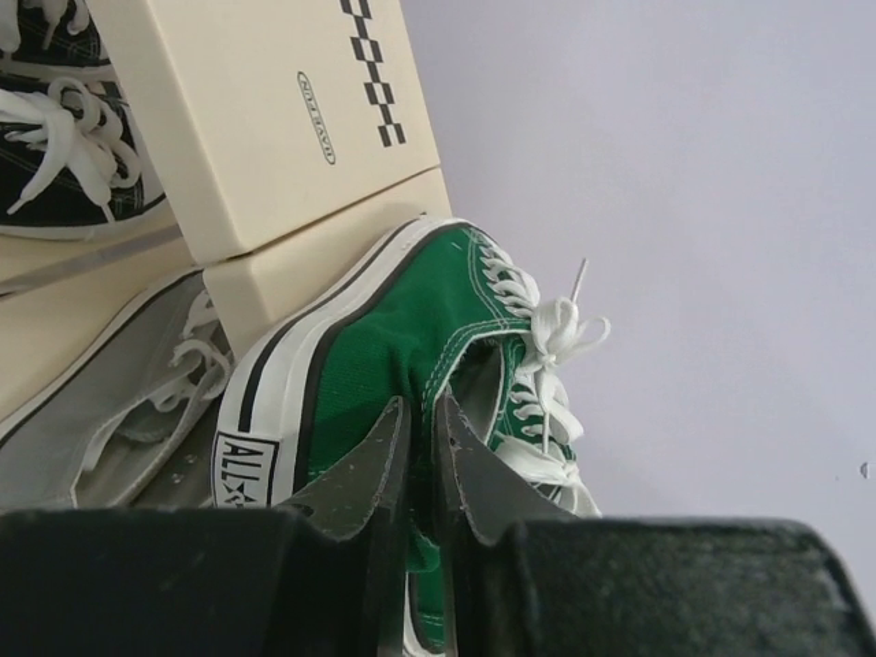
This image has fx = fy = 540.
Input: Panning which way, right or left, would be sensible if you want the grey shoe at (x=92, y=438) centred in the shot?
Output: left
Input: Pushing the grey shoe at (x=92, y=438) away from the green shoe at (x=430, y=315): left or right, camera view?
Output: left
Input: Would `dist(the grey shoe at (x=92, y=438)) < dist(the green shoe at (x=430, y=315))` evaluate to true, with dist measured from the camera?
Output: no
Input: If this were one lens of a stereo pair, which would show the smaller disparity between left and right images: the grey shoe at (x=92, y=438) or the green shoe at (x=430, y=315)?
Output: the grey shoe
